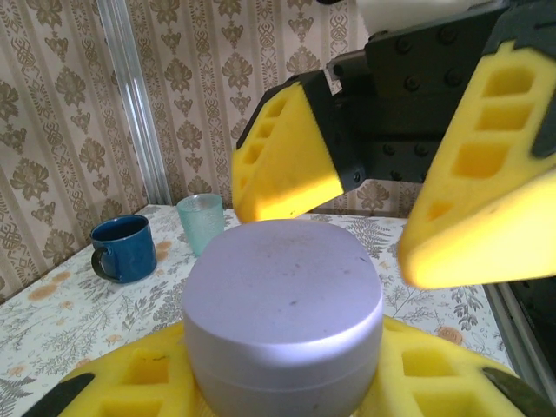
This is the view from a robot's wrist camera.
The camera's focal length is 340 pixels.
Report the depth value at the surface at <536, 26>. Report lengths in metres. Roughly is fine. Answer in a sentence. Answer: In this image, the depth of the surface at <536, 26> is roughly 0.09 m.
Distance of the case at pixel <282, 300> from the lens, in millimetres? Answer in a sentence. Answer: The distance from the camera to the case at pixel <282, 300> is 59 mm.
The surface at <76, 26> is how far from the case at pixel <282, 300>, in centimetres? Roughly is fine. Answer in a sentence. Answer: The case at pixel <282, 300> and the surface at <76, 26> sit about 80 cm from each other.
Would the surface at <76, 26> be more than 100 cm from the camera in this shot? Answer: No.
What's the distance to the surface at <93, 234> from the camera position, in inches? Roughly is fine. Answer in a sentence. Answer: The surface at <93, 234> is at a depth of 21 in.
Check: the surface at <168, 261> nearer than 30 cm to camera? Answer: No.
